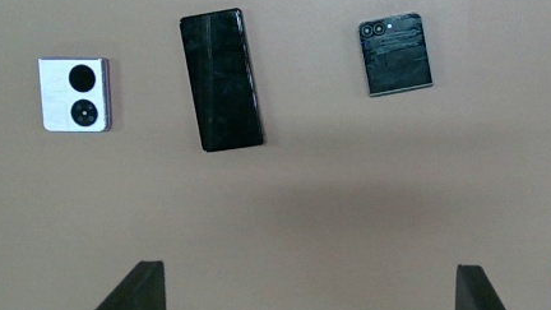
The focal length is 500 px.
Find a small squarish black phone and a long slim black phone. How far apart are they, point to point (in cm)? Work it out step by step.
Small squarish black phone: at (394, 47), depth ≈ 54.7 cm
Long slim black phone: at (216, 45), depth ≈ 55.3 cm
Difference in the image plane ≈ 19.9 cm
Depth difference = 55.3 - 54.7 = 0.6 cm
Total distance = √(difference in the image plane² + depth difference²) = √(19.9² + 0.6²) = 19.9 cm
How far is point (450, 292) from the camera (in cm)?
58.6
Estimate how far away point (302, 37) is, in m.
0.56
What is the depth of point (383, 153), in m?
0.57
